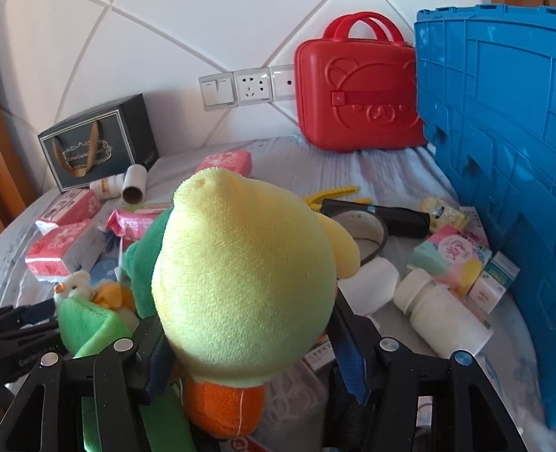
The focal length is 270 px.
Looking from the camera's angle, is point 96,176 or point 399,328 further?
point 96,176

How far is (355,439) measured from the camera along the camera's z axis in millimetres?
139

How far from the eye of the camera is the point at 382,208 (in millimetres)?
331

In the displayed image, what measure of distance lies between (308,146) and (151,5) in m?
0.509

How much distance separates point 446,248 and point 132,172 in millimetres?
540

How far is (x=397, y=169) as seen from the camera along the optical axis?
0.473 meters

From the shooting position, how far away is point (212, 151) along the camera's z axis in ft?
2.009

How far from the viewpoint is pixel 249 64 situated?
539 mm

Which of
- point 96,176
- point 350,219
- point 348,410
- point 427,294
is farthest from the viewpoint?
point 96,176

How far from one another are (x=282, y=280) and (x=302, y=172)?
0.427 meters

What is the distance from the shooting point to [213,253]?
7.4 cm

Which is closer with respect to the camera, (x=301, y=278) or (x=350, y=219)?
(x=301, y=278)

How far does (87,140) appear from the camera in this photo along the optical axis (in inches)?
18.34

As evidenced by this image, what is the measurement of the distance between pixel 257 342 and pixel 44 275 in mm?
394

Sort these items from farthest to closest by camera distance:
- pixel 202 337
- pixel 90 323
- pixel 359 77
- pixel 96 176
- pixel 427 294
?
pixel 96 176 → pixel 359 77 → pixel 427 294 → pixel 90 323 → pixel 202 337

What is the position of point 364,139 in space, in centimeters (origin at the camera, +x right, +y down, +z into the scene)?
(17.7, -17.3, 50.5)

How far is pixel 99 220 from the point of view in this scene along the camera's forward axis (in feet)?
1.374

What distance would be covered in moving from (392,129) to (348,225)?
0.300m

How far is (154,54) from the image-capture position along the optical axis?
1.591 ft

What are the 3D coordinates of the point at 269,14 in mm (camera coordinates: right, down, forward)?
(-7, -476, 469)

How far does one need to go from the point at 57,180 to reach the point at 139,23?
0.448 m

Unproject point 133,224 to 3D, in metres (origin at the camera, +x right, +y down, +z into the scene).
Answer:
(-0.179, -0.001, 0.301)

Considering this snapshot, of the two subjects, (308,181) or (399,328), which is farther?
(308,181)
